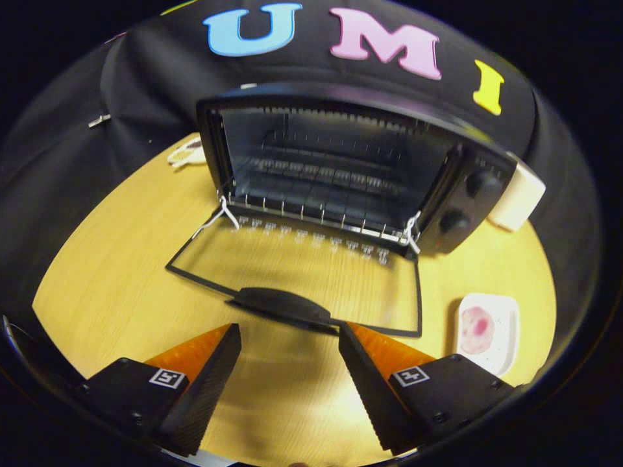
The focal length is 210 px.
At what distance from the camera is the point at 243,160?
10.84 inches

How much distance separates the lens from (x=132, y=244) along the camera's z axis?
0.249 m

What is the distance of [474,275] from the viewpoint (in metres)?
0.254

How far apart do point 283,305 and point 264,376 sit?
0.091 meters

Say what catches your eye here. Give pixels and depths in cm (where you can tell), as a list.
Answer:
- wooden table (119,285): 19.8 cm
- cream block (518,198)
- black toaster oven (456,188): 17.8 cm
- small white tray (505,324)
- wire rack (320,175)

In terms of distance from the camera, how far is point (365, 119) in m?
0.151

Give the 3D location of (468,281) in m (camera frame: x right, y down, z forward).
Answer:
(0.238, 0.078, 0.245)

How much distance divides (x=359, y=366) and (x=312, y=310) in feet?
0.272

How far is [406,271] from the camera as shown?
0.844 feet

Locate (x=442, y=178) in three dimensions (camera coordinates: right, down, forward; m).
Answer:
(0.135, -0.066, 0.181)

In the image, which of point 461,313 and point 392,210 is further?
point 392,210

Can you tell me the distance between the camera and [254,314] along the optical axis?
20.4 cm

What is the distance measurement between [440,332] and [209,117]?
385mm

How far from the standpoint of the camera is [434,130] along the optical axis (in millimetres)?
140

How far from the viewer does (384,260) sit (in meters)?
0.266

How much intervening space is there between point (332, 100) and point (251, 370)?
0.292 metres

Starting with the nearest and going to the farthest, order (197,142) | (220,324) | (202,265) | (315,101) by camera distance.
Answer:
(315,101), (220,324), (202,265), (197,142)

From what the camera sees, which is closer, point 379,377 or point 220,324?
point 379,377
